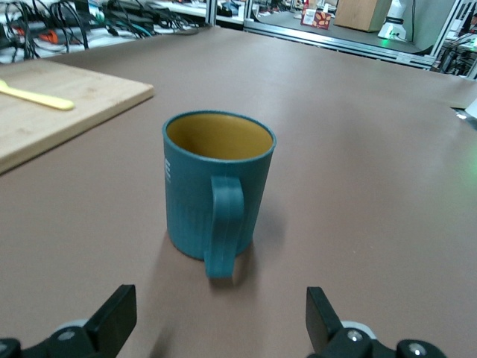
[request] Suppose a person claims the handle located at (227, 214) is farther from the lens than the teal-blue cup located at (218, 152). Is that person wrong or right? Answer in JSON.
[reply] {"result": "wrong"}
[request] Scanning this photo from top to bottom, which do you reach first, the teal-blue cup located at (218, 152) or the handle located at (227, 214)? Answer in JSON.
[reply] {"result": "the teal-blue cup"}
